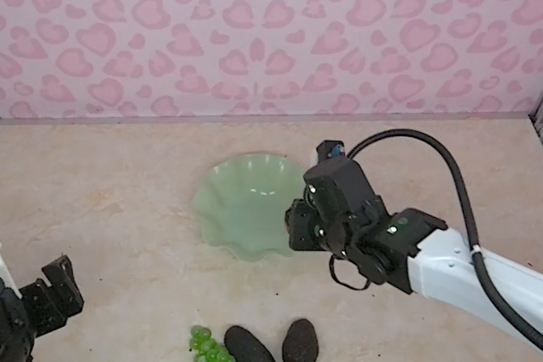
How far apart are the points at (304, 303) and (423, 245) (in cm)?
40.2
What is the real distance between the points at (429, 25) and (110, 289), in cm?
74.5
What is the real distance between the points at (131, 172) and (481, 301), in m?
0.752
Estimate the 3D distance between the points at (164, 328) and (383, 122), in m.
0.626
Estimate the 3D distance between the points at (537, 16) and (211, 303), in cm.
78.2
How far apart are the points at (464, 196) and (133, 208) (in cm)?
62.9
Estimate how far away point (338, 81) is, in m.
1.202
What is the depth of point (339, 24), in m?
1.098
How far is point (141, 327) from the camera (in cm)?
94.7
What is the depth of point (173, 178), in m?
1.141
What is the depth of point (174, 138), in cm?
120.6
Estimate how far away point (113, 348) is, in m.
0.925
